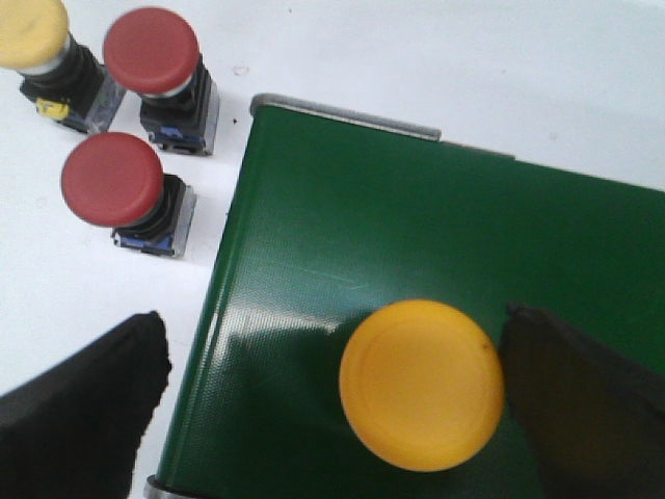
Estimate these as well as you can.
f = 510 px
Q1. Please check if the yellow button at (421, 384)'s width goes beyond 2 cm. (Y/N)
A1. Y.

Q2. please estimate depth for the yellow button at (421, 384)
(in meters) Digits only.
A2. 0.118

